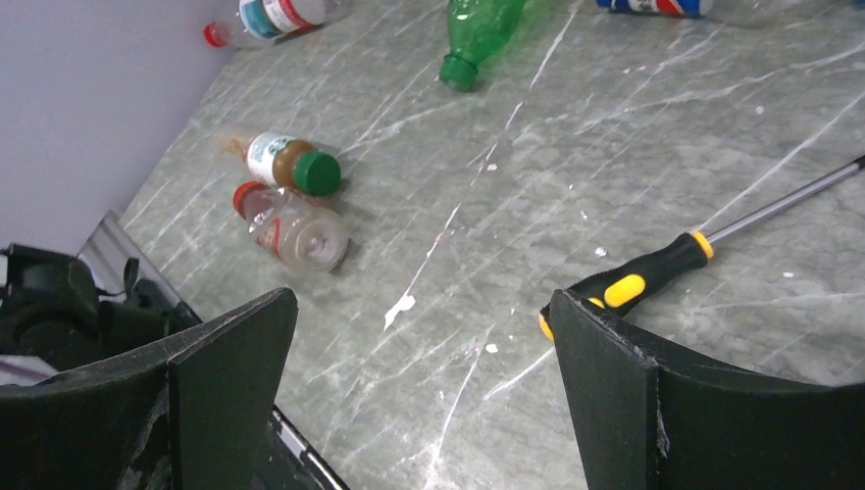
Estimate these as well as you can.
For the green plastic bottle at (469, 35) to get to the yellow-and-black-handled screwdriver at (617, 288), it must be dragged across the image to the right.
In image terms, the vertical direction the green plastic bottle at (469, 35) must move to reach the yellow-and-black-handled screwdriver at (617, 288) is down.
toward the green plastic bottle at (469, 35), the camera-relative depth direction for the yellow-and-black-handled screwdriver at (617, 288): farther
